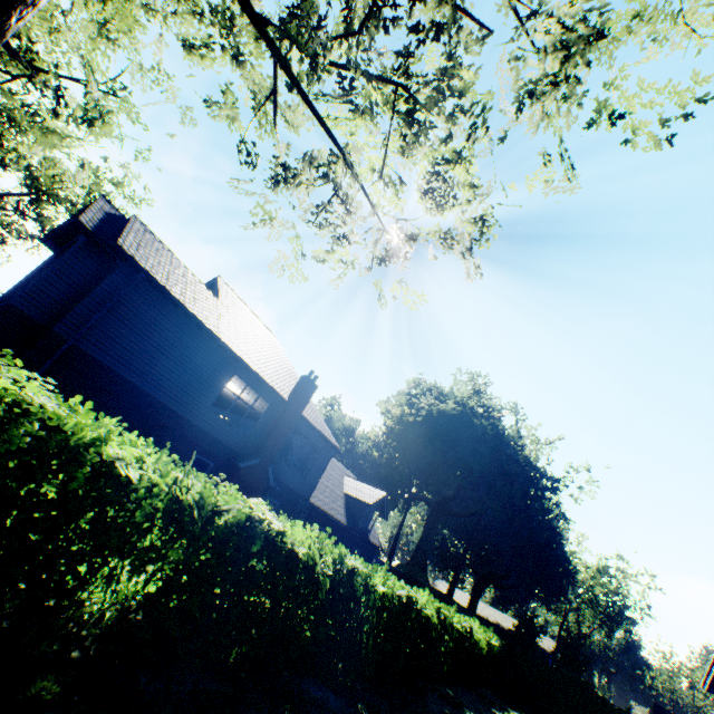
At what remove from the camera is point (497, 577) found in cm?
5797

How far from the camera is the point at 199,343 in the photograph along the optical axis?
15.1 m

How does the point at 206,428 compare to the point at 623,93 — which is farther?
the point at 206,428

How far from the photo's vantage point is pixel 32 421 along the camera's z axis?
363 cm

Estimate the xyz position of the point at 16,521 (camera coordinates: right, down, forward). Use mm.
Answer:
(-3638, 1756, 3811)

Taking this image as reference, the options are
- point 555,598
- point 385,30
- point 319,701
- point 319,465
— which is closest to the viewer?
point 385,30

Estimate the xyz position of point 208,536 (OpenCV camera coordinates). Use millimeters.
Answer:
(-2254, 2710, 5402)

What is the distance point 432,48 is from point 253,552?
1096 centimetres

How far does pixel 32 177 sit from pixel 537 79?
126 feet

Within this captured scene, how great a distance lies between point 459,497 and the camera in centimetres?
5119

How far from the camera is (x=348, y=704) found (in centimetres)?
774

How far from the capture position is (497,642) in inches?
786

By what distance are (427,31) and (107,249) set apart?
12.0 m

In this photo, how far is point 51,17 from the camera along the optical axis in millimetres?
7453

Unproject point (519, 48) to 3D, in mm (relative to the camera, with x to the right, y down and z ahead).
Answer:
(2831, -5380, 6227)

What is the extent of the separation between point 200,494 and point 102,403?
32.4 feet

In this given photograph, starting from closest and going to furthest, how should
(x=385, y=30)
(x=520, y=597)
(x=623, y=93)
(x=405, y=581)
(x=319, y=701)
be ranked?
1. (x=623, y=93)
2. (x=385, y=30)
3. (x=319, y=701)
4. (x=405, y=581)
5. (x=520, y=597)

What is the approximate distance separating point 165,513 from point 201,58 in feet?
27.4

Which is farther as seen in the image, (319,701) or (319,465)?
(319,465)

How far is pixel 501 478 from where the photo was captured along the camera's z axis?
4022cm

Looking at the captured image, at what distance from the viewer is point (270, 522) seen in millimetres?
6258

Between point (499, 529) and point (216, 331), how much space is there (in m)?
52.1
